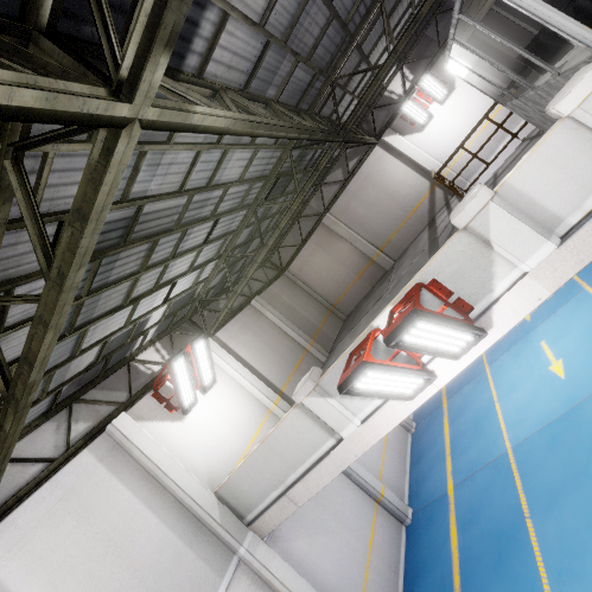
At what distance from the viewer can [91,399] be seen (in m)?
8.95

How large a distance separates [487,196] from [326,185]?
12919mm

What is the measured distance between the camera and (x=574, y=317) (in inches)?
460

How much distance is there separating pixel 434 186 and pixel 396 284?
544 centimetres

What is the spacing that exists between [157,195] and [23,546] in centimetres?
636

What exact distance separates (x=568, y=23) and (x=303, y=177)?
992 centimetres

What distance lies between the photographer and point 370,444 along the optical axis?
7.02 metres

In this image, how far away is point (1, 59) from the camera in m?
2.07

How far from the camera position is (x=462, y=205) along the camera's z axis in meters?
5.33

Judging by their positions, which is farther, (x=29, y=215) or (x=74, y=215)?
(x=29, y=215)

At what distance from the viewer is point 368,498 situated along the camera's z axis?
11.8 metres

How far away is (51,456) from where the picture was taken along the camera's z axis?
301 inches

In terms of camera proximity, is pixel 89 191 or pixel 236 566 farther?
pixel 236 566

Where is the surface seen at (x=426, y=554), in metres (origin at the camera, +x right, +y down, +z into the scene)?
(3.21, 6.42, 10.46)

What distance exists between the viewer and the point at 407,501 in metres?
12.7

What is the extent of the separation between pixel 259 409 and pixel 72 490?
214 inches

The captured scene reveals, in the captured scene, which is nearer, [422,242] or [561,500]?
[561,500]

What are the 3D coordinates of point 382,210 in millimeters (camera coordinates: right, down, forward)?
(3782, -3876, 16992)

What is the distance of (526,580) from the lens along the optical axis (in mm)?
7799

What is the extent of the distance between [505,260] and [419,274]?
1.10m

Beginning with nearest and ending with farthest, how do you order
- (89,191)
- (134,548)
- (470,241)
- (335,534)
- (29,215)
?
1. (89,191)
2. (29,215)
3. (470,241)
4. (134,548)
5. (335,534)

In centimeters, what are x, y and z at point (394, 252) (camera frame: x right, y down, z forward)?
(438, -208, 1750)

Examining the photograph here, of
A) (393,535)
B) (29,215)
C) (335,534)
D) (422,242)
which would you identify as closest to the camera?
(29,215)
